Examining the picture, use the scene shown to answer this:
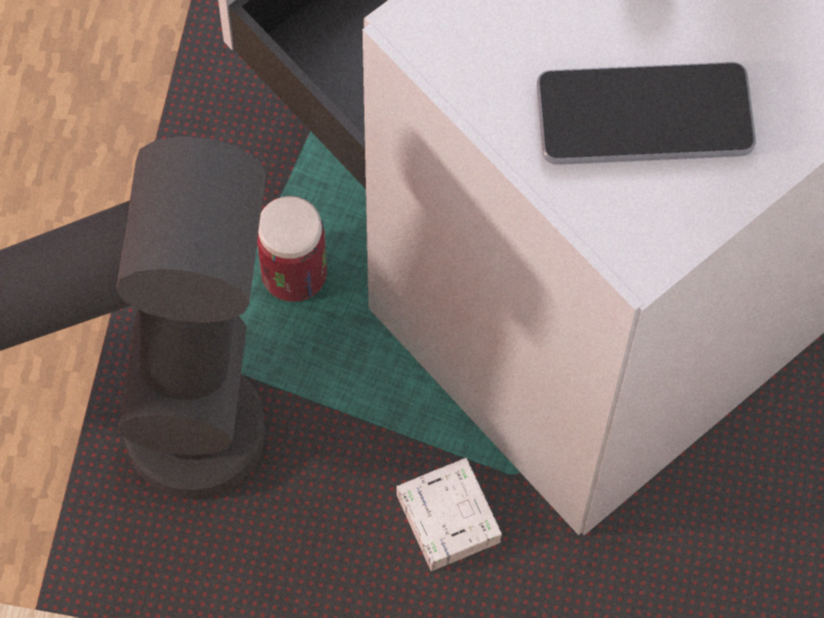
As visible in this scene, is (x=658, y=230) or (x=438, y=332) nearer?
(x=658, y=230)

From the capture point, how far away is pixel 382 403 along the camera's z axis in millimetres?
2215

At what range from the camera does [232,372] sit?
6.711 feet

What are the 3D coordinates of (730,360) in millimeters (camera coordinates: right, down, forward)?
(279, 46, 2029)

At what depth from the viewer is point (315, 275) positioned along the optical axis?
221.5cm

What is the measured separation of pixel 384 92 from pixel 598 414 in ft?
1.05

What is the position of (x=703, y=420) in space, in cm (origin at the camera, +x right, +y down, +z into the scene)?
(27.1, 10.4, 215.3)

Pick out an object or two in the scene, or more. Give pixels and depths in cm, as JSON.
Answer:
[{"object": "phone", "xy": [645, 113], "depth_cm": 171.8}, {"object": "box", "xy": [448, 514], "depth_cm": 214.5}]

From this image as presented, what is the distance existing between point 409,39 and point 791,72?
0.948 feet

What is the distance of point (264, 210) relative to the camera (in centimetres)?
216.5

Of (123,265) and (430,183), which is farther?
(430,183)

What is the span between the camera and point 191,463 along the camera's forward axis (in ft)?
7.07

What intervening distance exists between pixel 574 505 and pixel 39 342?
1015mm

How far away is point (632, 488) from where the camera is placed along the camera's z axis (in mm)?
2159

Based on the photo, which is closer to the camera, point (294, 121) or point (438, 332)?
point (438, 332)

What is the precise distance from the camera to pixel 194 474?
84.67 inches

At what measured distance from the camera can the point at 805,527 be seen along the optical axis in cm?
217.2

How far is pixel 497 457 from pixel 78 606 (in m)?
0.42
